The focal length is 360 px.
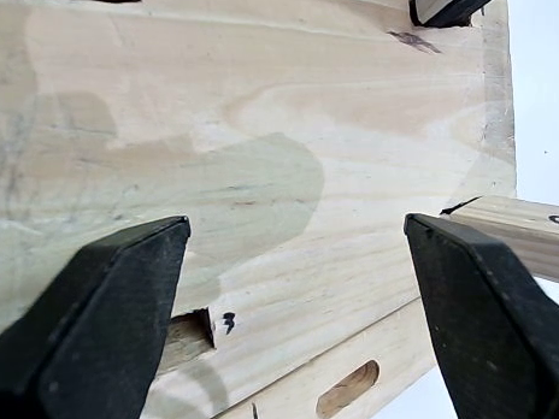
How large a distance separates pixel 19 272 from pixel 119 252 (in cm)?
4.3

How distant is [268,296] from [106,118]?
7.7 centimetres

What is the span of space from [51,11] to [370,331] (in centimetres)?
15.6

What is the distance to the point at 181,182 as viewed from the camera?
113 millimetres

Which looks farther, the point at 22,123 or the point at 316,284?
the point at 316,284

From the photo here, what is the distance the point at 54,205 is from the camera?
98 mm

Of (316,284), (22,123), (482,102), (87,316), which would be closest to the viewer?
(87,316)

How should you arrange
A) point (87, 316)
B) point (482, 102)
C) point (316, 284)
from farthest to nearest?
point (482, 102), point (316, 284), point (87, 316)

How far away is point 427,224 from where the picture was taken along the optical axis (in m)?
0.092

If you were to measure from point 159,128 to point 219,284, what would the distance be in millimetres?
53

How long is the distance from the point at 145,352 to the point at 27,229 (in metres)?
0.046

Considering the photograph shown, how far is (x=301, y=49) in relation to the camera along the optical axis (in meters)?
0.134

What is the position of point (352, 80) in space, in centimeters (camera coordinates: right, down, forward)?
(3.0, -5.3, 14.7)

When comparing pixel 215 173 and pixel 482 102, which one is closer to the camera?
pixel 215 173

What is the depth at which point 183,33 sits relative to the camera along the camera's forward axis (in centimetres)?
11.1

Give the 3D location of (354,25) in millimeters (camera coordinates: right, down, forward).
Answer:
(30, -74, 147)

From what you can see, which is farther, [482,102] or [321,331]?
[482,102]

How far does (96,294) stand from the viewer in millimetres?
64

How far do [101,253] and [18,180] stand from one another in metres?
0.041

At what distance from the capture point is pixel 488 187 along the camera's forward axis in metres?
0.216

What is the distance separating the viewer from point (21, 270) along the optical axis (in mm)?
95

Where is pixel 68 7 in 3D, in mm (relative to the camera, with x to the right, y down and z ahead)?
(-55, -53, 96)

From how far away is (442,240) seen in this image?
79 millimetres
